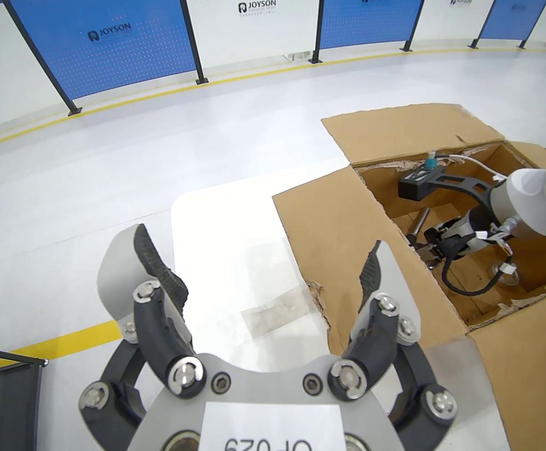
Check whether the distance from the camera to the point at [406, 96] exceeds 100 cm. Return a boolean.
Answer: true
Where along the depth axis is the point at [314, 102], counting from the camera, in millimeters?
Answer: I'd say 2063 mm.
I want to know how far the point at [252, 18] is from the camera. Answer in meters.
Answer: That's 2.152 m.
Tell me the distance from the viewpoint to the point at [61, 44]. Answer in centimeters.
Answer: About 172.2 cm.
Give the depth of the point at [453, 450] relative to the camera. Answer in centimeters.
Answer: The camera is 26.1 cm from the point at [453, 450].
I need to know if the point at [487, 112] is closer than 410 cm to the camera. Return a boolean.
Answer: true
